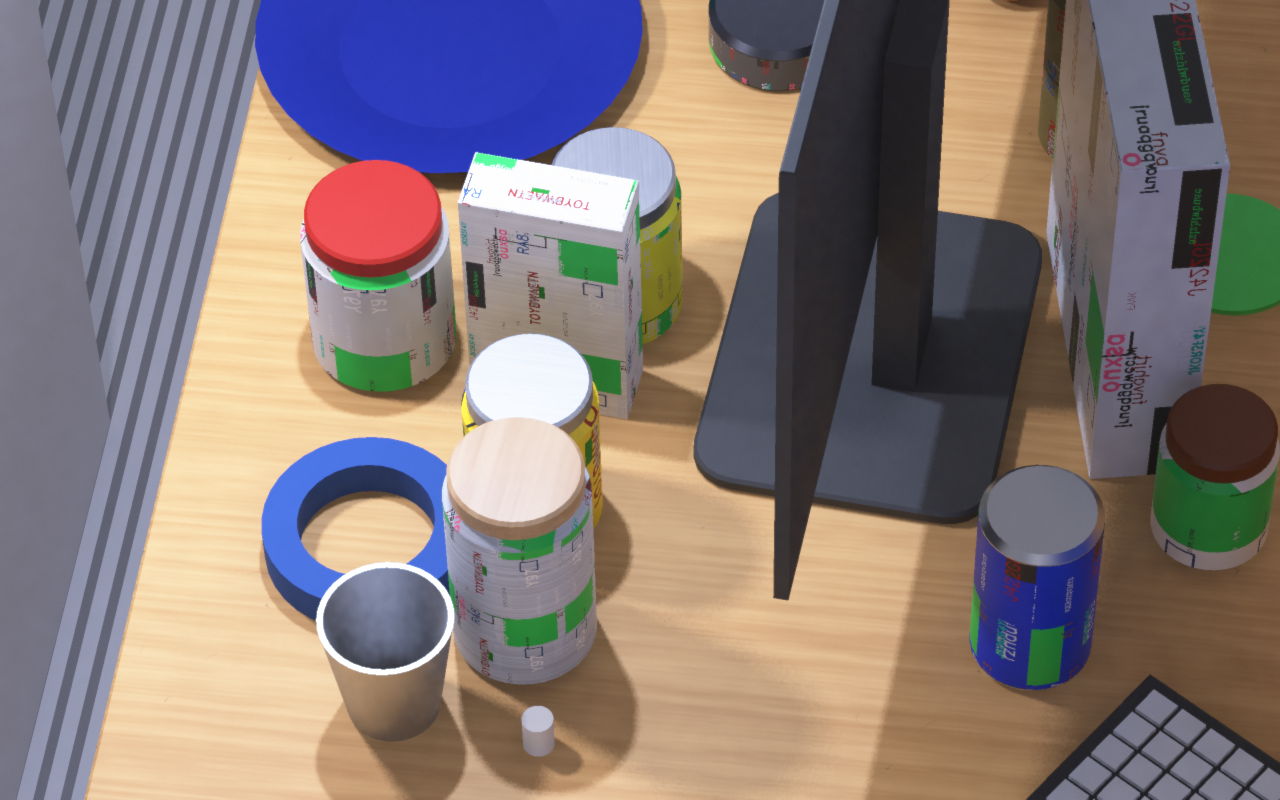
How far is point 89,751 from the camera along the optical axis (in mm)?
3366

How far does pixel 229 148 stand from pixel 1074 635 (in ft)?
4.853

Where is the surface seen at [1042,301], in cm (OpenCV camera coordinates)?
(23.2, -5.7, 261.2)

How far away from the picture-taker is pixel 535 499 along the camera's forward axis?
234.7 centimetres

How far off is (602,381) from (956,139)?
29.5 cm

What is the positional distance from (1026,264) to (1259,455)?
9.74 inches

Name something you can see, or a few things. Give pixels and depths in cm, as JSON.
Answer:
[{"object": "jar", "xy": [1215, 477], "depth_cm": 242.3}, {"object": "cup", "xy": [388, 647], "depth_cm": 244.6}]

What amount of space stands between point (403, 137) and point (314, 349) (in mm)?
168

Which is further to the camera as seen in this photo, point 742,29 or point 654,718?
point 742,29

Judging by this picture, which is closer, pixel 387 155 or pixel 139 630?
pixel 139 630

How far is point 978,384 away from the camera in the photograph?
2562 mm

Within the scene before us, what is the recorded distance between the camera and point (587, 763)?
241.9cm

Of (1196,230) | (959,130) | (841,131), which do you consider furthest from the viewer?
(959,130)

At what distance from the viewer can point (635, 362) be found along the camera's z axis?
2554mm

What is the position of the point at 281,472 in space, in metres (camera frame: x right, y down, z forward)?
(-0.201, 0.041, 2.544)

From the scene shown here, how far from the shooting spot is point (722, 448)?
2537 millimetres

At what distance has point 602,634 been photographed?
8.107ft

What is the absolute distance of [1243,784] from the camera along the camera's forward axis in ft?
7.830
